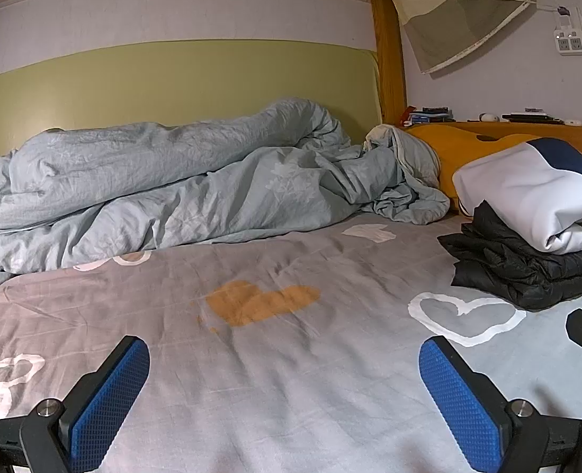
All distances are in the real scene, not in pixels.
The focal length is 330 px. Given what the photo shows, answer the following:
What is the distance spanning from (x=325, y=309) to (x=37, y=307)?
40.9cm

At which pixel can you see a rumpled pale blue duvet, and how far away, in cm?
(116, 194), 54.2 cm

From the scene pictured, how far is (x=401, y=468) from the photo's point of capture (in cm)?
14.1

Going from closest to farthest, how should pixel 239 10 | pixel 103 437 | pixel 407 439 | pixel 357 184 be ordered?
1. pixel 103 437
2. pixel 407 439
3. pixel 357 184
4. pixel 239 10

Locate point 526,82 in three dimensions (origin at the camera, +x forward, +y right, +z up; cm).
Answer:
(69.4, 69.7, 45.7)

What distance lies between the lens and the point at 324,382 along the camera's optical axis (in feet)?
0.768

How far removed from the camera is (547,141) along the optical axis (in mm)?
362

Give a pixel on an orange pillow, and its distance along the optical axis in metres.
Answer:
(460, 151), 0.738 metres

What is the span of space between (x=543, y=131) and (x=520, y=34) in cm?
33.5

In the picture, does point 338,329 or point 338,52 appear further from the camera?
point 338,52

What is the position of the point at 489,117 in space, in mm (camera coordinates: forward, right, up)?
(809, 604, 365)

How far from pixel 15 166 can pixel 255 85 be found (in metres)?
0.756

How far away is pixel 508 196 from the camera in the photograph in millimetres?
332

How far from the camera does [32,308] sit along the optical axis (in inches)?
14.17

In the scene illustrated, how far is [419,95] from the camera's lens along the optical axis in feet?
3.657

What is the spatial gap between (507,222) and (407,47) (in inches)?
42.85

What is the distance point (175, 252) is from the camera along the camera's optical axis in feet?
1.759

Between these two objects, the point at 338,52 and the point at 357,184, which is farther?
the point at 338,52

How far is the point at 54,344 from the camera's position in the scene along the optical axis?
0.280m
